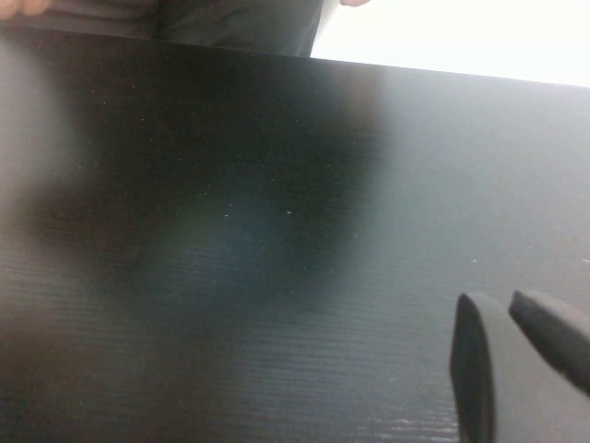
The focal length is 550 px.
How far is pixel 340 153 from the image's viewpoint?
42.3cm

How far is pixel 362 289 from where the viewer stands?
34.0 cm

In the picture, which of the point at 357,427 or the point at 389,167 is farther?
the point at 389,167

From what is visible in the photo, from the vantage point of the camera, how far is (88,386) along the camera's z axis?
0.28 m

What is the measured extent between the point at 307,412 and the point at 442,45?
0.53m

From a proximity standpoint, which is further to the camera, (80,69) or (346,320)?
(80,69)

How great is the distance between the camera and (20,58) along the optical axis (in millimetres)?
457

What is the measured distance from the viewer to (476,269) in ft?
1.18

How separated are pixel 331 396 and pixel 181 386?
0.08 metres

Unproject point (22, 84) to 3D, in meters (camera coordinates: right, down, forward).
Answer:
(-0.206, -0.112, 0.436)

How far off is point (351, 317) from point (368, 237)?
66 millimetres

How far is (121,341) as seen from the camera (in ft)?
0.98

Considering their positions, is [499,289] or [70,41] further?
[70,41]

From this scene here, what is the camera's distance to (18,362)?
0.28 m

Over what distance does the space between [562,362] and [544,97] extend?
0.48 metres

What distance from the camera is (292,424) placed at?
278 millimetres

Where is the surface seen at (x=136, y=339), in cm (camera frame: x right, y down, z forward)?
(-8.1, 6.0, 30.1)

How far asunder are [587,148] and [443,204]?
0.16m

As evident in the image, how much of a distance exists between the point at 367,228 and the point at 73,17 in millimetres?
386

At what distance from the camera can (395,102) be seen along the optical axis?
0.47 meters

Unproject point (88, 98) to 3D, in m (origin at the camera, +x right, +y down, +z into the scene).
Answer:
(-0.154, -0.100, 0.434)
